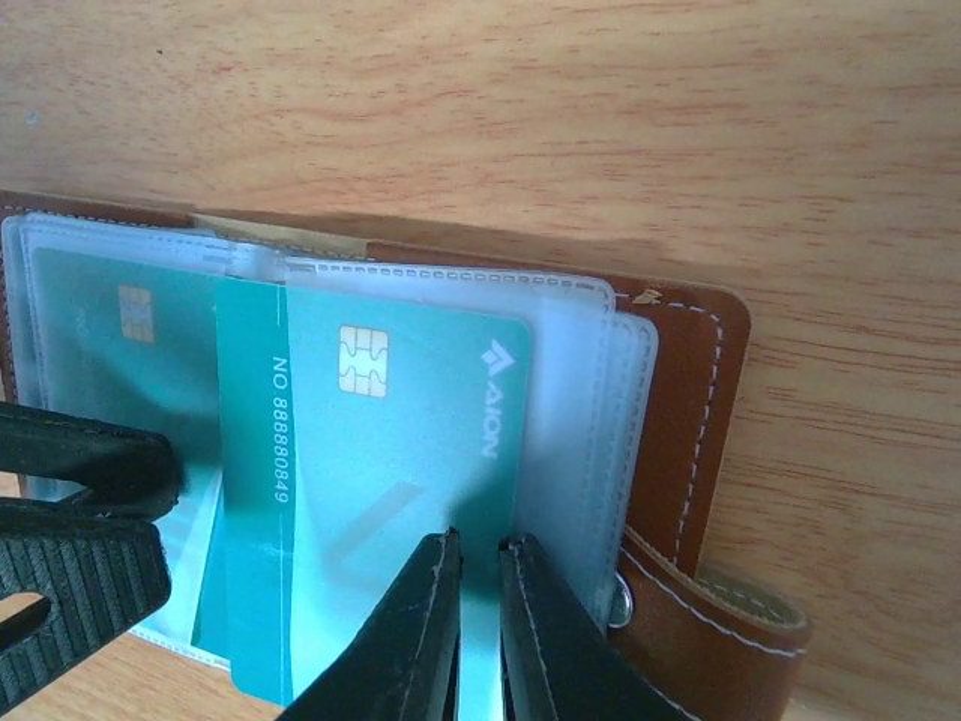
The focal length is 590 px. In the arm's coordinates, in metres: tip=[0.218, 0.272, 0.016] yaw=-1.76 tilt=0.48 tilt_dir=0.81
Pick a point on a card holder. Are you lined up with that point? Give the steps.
Card holder: pixel (718, 642)
Where the gripper would land: (480, 565)
Offset right in the picture ~ 0.037 m
Offset up in the picture ~ -0.001 m
Picture right, in the arm's axes = (cos(yaw), sin(yaw)) = (cos(-1.76), sin(-1.76)) = (-0.188, -0.982)
Picture up, in the arm's axes = (-sin(yaw), cos(yaw)) = (0.982, -0.188)
Move = offset right * picture right + offset up * picture up = 0.037 * (-0.188, -0.982) + (-0.001) * (0.982, -0.188) = (-0.008, -0.036) m
Goal = tip + move = (0.218, 0.272) + (-0.008, -0.036) = (0.210, 0.236) m
Length of the move = sqrt((-0.008)**2 + (-0.036)**2) = 0.037 m
Lined up (within 0.02 m)? 0.037 >= 0.02, so no
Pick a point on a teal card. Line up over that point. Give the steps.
Teal card: pixel (371, 428)
Where the gripper would land: (480, 565)
Offset right in the picture ~ -0.017 m
Offset up in the picture ~ 0.021 m
Picture right, in the arm's axes = (cos(yaw), sin(yaw)) = (cos(-1.76), sin(-1.76)) = (-0.188, -0.982)
Picture up, in the arm's axes = (-sin(yaw), cos(yaw)) = (0.982, -0.188)
Move = offset right * picture right + offset up * picture up = -0.017 * (-0.188, -0.982) + 0.021 * (0.982, -0.188) = (0.024, 0.013) m
Goal = tip + move = (0.218, 0.272) + (0.024, 0.013) = (0.242, 0.285) m
Length of the move = sqrt(0.024**2 + 0.013**2) = 0.027 m
Lined up before moving (within 0.02 m)? 0.027 >= 0.02, so no
